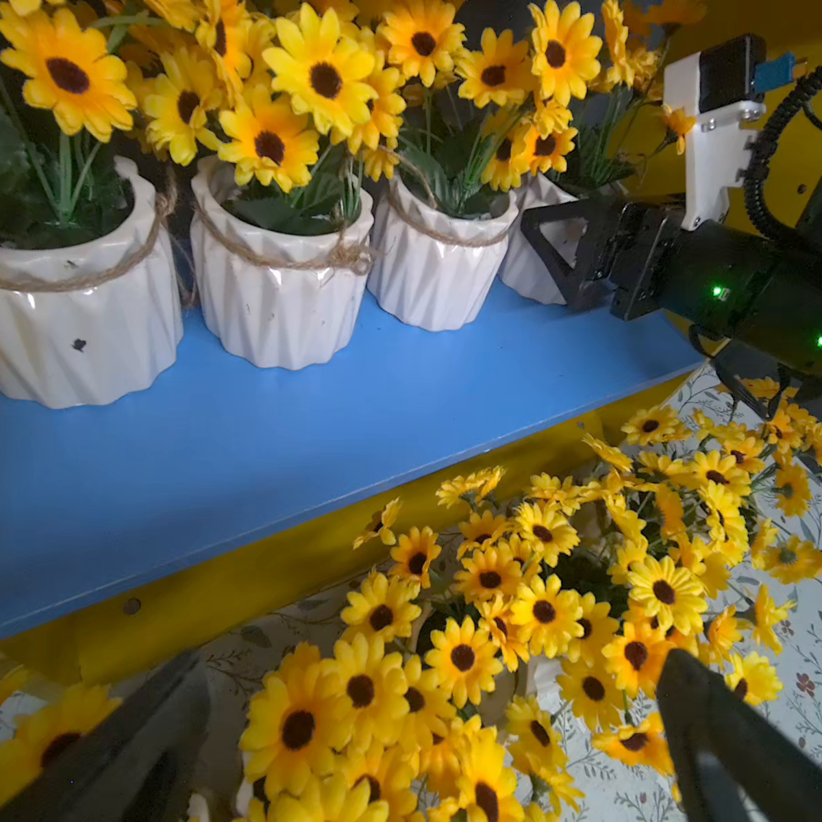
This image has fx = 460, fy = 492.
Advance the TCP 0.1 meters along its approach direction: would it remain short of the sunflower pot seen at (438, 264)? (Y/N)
Y.

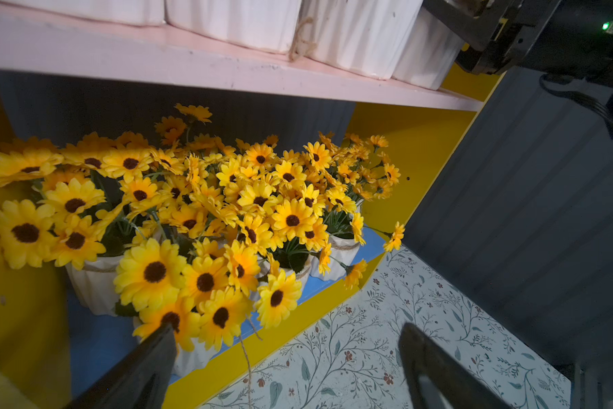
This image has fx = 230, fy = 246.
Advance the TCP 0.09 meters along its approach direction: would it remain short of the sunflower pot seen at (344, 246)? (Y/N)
Y.

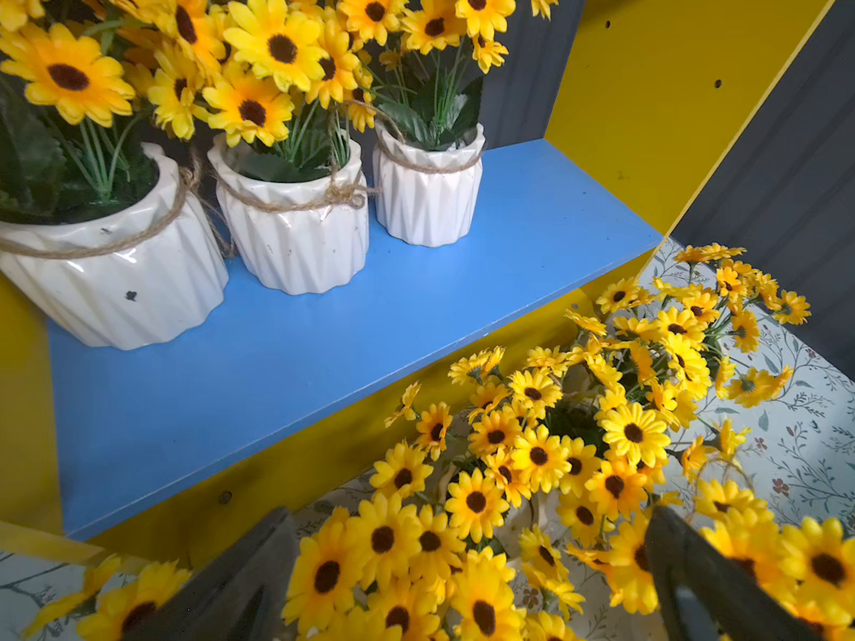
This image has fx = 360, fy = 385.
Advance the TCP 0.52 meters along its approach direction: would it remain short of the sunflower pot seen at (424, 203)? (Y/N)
N.

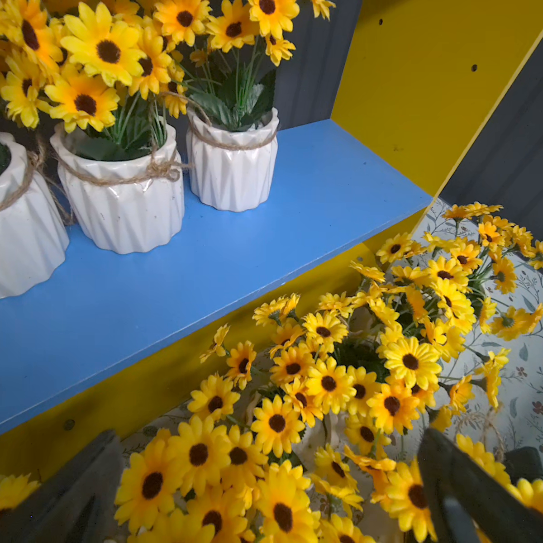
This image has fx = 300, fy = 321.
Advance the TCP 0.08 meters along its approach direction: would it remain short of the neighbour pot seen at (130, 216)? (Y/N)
Y.

